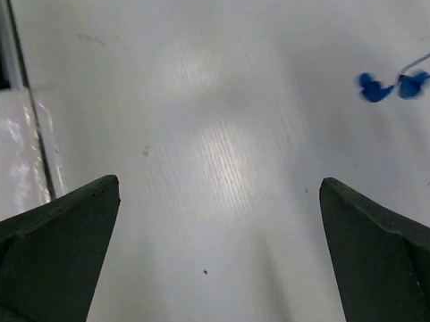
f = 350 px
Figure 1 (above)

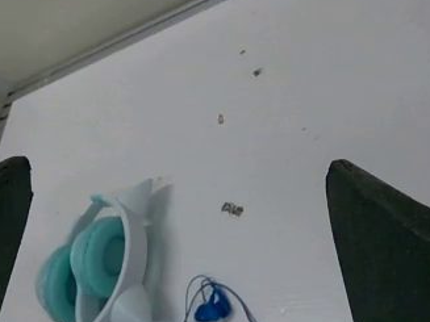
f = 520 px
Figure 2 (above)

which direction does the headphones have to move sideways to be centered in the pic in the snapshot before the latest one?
left

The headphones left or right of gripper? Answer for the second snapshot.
left

